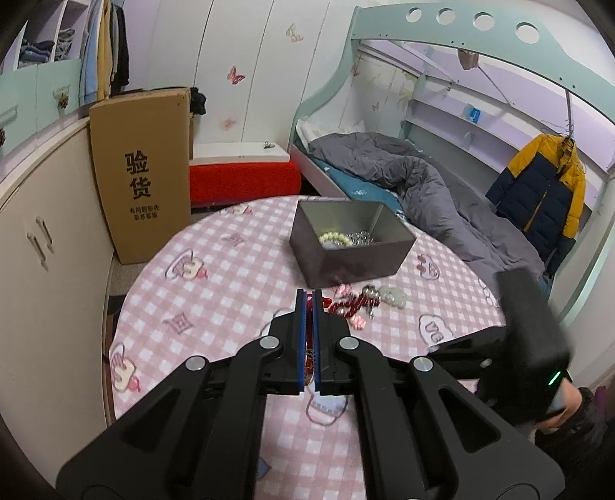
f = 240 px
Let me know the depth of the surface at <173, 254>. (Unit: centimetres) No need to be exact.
Looks like 27 cm.
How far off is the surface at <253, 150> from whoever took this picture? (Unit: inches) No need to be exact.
About 58 in.
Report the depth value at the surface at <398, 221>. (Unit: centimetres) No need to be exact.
Roughly 32 cm.
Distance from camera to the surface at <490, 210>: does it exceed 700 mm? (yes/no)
yes
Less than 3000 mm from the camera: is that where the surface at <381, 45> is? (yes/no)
yes
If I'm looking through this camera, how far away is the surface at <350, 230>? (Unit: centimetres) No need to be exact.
Its depth is about 37 cm.
